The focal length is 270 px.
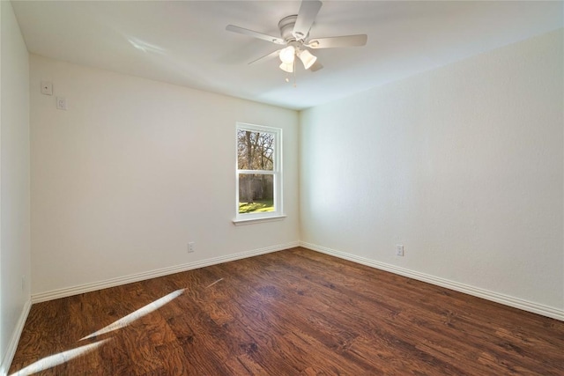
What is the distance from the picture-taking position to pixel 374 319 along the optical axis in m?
2.24

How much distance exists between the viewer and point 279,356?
5.85 feet

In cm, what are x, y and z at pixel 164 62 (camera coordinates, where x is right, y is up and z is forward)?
(-116, 124, 270)

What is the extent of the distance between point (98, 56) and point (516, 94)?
3.80 meters

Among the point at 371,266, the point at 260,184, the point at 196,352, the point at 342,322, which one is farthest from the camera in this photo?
the point at 260,184

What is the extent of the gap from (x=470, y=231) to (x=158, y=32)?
333 centimetres

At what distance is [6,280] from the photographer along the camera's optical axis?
1.70m

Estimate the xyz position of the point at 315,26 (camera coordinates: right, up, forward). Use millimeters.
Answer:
(256, 1248, 2123)

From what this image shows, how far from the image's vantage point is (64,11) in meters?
1.92

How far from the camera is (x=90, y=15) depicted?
1.96m

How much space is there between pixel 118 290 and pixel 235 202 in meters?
1.72

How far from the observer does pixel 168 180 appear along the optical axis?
3309mm

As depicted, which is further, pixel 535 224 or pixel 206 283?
pixel 206 283

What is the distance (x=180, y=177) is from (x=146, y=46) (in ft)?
4.92

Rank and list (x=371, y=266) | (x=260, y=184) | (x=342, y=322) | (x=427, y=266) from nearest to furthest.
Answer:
(x=342, y=322) → (x=427, y=266) → (x=371, y=266) → (x=260, y=184)

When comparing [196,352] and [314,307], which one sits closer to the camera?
[196,352]

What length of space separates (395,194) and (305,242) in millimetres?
1821

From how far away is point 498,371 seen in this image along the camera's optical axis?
5.32 feet

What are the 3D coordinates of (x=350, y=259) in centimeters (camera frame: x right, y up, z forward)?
(96, -100, 385)

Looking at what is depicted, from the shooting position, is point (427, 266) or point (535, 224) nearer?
point (535, 224)

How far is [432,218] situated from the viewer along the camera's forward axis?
2992 millimetres

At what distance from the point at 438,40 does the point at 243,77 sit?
1917 millimetres

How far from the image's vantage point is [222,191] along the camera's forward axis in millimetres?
3787
